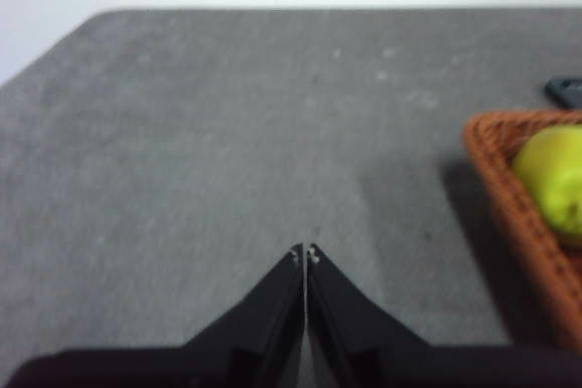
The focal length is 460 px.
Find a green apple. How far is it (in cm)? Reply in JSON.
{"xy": [566, 166], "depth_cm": 23.9}
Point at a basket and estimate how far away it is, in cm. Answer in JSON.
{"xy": [575, 282], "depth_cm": 18.9}
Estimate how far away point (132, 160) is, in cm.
38.0
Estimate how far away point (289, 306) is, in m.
0.101
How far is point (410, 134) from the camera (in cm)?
41.1
